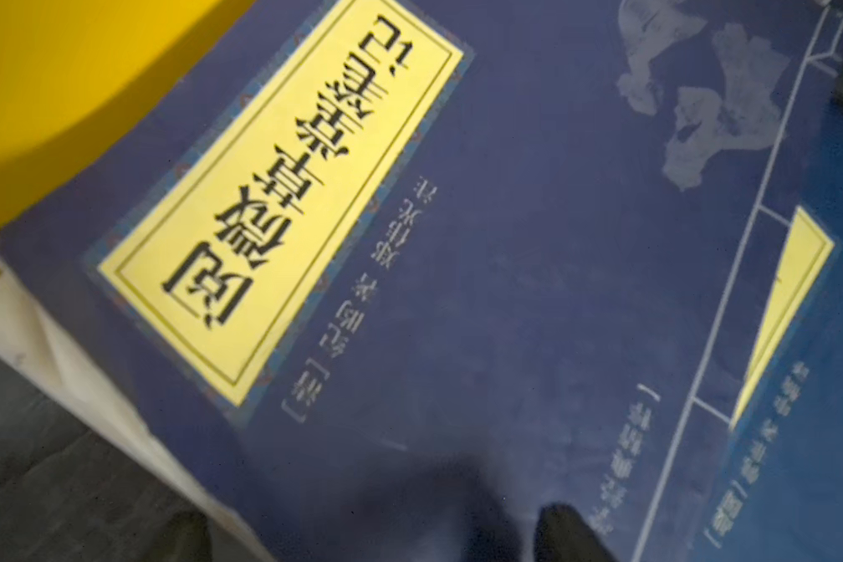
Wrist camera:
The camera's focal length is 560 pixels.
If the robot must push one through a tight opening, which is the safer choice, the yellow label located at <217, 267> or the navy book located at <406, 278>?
the yellow label
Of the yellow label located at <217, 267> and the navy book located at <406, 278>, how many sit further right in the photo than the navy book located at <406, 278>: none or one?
none
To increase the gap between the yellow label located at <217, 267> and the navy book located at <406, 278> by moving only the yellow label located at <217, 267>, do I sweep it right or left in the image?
left
